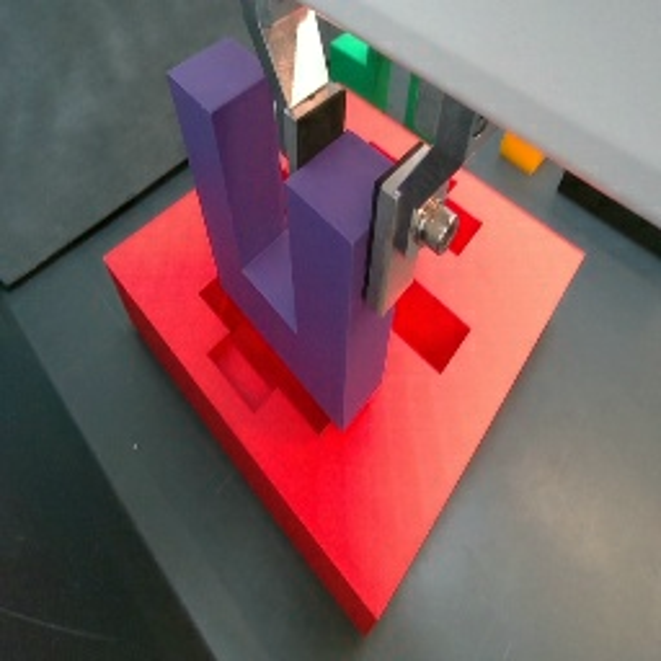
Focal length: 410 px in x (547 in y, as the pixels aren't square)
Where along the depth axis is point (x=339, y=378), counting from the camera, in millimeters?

around 178 mm

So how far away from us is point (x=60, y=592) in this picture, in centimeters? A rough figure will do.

around 16 cm

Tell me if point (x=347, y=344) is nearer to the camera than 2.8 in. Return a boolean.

false

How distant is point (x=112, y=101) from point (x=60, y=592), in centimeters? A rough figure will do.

around 31 cm

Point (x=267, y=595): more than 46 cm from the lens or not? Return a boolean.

false

